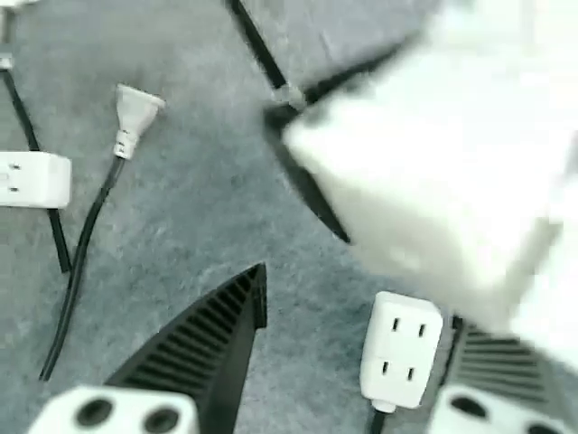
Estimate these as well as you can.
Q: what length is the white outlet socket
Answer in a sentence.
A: Measured along its longest side, the white outlet socket is about 54 millimeters.
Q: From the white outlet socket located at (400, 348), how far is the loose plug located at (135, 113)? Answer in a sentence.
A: The real-world distance between the white outlet socket and the loose plug is approximately 180 millimeters.
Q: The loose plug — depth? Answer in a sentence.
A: From the lens, the loose plug is about 221 millimeters away.
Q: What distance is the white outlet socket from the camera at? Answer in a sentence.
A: The depth of the white outlet socket is 183 millimeters.
